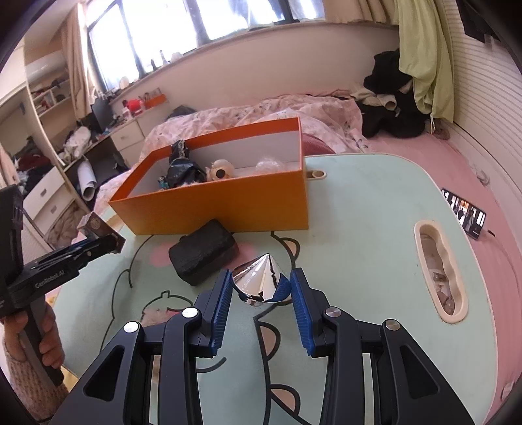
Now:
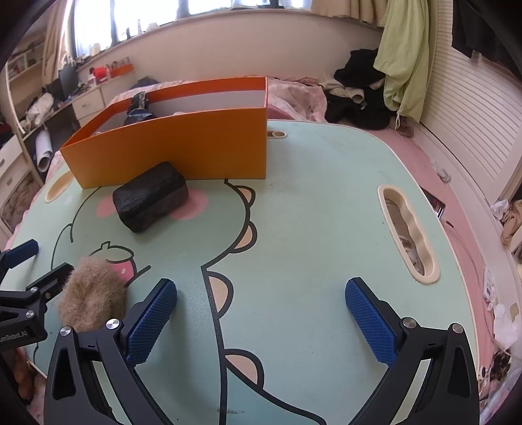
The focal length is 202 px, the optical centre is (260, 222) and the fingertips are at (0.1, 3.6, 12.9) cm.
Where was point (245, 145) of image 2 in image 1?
[288, 203]
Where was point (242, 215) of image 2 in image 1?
[288, 268]
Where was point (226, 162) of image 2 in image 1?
[271, 217]
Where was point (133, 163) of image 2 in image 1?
[184, 219]
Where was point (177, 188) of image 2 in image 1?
[228, 247]
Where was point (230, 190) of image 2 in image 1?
[276, 243]
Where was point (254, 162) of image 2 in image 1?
[297, 216]
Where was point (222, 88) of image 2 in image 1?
[258, 132]
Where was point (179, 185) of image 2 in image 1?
[229, 245]
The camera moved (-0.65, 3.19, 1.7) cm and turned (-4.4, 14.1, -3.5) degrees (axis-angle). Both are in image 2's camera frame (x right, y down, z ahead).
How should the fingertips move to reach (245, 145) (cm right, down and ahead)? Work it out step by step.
In image 1: (288, 203)
Lens distortion: too large to triangulate
Depth by eye ≈ 15.2 cm
Right of the camera ≈ -1.2 cm
Down from the camera ≈ -6.1 cm
Offset = (right, down, depth) − fingertips = (-1.2, -6.1, 15.2) − (0.1, 3.6, 12.9) = (-1.3, -9.7, 2.3) cm
Is that point where the fingertips would close? no
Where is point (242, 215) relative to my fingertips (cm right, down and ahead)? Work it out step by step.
In image 1: (288, 268)
Lens distortion: small
With the camera's turn undone = (288, 268) rotated by (4.4, -14.1, 3.5) degrees = (236, 252)
Parallax in y = 252 − 215 = 37 px
Pixels from centre = 252 − 222 = 30 px
Depth = (focal length × move down − pixels from centre × move ahead) ÷ parallax = (202 × 3.19 − 30 × 1.7) ÷ 37 = (644.38 − 51) ÷ 37 = 593.38 ÷ 37 = 16.0 cm
Right of the camera = (x − centre x) × depth ÷ focal length = (242 − 260) × 16.0 ÷ 202 = -1.4 cm
Down from the camera = (y − centre y) × depth ÷ focal length = (215 − 222) × 16.0 ÷ 202 = -0.6 cm
Offset = (right, down, depth) − fingertips = (-1.4, -0.6, 16.0) − (0.1, 3.6, 12.9) = (-1.5, -4.2, 3.1) cm
Is that point where the fingertips would close? no
